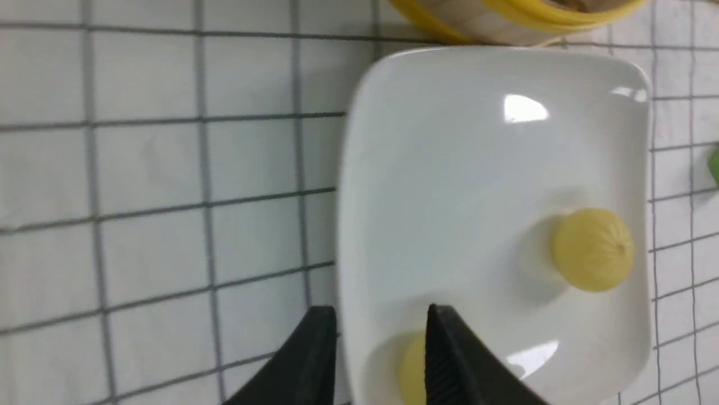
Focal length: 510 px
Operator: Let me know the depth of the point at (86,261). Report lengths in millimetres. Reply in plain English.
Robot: The camera sees the point at (86,261) at a depth of 236 mm.
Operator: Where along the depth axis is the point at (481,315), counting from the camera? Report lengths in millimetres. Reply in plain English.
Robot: The point at (481,315) has a depth from the camera of 323 mm.
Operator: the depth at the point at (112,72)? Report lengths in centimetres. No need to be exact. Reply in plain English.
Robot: The estimated depth of the point at (112,72) from the camera is 24 cm.
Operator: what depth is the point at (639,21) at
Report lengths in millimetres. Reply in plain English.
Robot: Measured from the camera, the point at (639,21) is 411 mm away.
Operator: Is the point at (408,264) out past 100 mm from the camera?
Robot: yes
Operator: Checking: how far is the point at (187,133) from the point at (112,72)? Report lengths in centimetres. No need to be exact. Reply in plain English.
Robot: In the real scene, the point at (187,133) and the point at (112,72) are separated by 4 cm, point to point.
